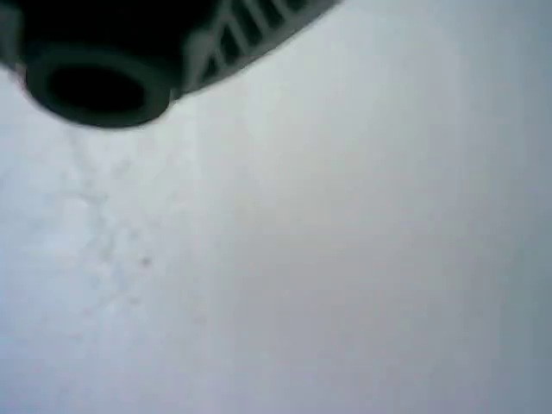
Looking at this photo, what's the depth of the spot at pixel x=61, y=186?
224 millimetres or so.
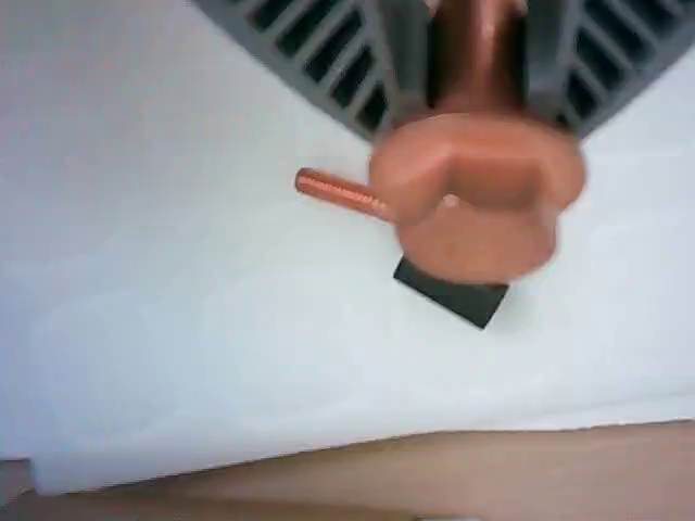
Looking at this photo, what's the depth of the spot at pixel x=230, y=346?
311 millimetres or so.
